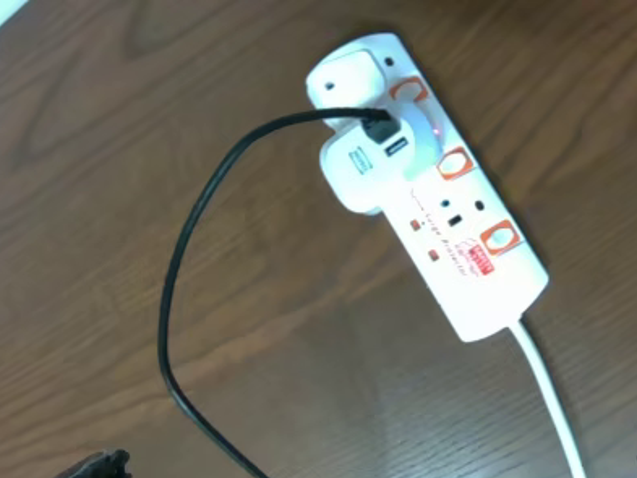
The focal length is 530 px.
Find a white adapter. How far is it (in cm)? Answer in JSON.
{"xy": [401, 169], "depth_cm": 29.6}
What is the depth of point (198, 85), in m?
0.392
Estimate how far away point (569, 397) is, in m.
0.335
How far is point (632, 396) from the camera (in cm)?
32.6
